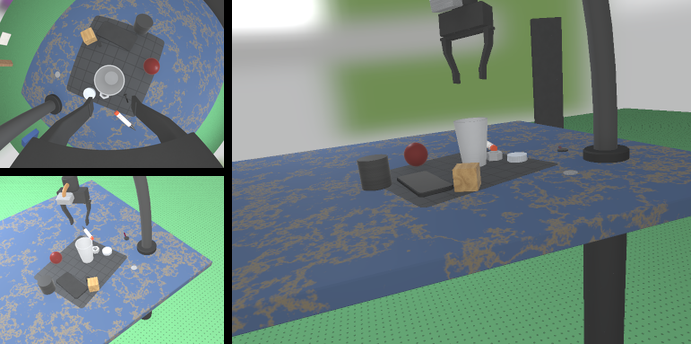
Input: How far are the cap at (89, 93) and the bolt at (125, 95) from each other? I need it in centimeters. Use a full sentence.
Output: Measured in 3D, the distance from the cap at (89, 93) to the bolt at (125, 95) is 12.7cm.
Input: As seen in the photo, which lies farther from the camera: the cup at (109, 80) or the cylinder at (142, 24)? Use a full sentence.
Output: When the cup at (109, 80) and the cylinder at (142, 24) are compared by camera distance, the farther is the cup.
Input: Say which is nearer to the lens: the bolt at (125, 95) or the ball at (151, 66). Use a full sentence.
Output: Between the bolt at (125, 95) and the ball at (151, 66), the one closer to the camera is the ball.
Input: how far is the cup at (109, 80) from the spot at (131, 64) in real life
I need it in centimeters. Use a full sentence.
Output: Going straight from the spot at (131, 64) to the cup at (109, 80) covers 9.7cm.
